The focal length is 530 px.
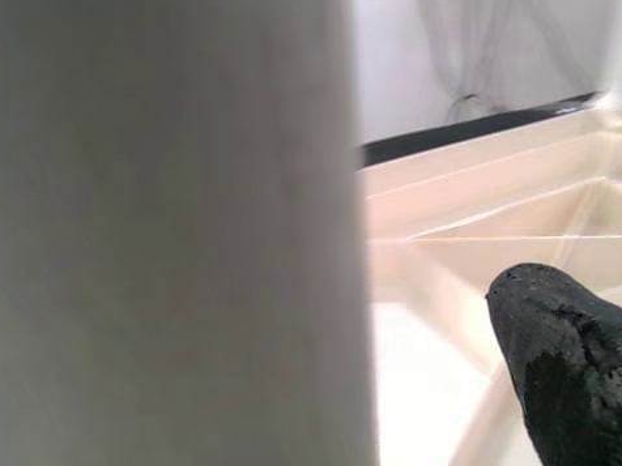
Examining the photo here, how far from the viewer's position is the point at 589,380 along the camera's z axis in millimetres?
68

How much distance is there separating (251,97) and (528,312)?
5.9 cm

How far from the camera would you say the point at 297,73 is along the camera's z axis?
5.1 cm

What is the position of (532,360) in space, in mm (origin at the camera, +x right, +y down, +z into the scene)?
(33, 19, 80)

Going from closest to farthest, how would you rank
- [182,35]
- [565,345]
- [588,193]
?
[182,35] → [565,345] → [588,193]

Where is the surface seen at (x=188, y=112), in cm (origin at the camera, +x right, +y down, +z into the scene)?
(-1.1, -1.1, 4.6)

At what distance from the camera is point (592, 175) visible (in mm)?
433

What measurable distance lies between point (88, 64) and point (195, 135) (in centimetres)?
1.0

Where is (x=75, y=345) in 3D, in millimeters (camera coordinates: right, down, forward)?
(-24, 11, 51)

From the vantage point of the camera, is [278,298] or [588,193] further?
[588,193]

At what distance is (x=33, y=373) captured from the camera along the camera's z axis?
5.2 centimetres

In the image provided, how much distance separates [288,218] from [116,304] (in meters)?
0.019

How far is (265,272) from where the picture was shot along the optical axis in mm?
54

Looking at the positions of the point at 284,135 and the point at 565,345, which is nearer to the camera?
the point at 284,135

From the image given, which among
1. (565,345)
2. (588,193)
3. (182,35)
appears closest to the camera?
(182,35)

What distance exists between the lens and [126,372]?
53mm

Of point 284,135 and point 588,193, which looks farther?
point 588,193

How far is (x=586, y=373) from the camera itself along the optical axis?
0.068m

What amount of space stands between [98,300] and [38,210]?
0.010m

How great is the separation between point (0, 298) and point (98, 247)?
1.1cm

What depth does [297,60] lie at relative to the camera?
0.050 metres

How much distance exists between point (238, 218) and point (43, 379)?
26 mm

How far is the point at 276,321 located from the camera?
0.185 ft
